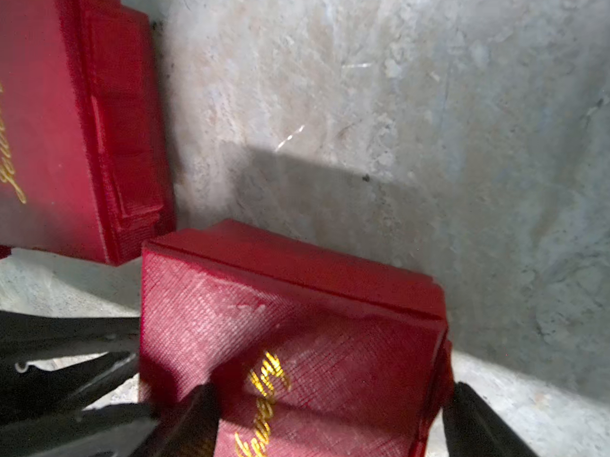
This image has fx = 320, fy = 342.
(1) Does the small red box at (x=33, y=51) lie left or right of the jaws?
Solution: left
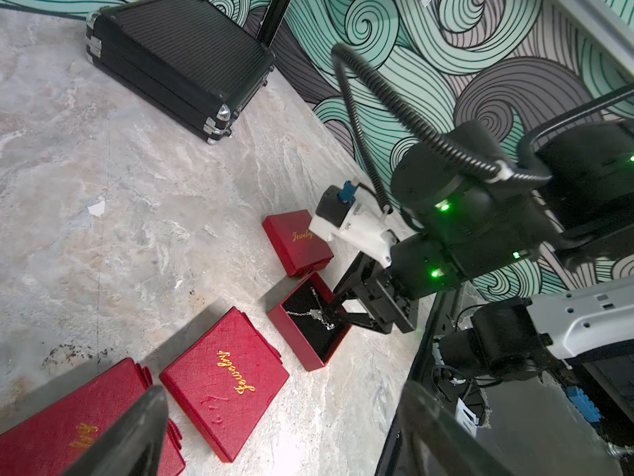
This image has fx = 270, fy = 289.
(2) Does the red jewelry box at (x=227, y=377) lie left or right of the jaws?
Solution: left
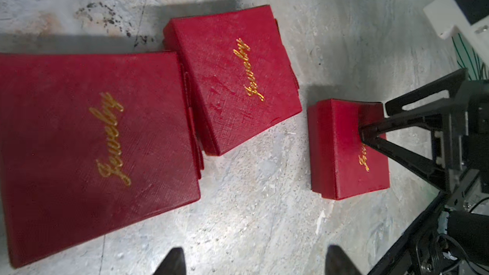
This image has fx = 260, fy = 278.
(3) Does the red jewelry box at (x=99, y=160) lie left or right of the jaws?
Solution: left
